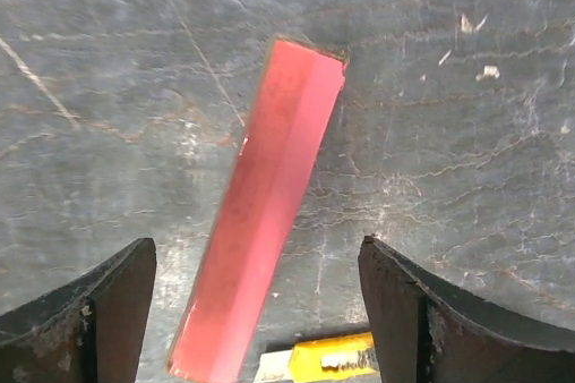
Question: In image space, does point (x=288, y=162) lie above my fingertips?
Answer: yes

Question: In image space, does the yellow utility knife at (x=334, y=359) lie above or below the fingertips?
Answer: below

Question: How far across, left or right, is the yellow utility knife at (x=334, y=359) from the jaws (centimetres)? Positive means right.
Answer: 4.0

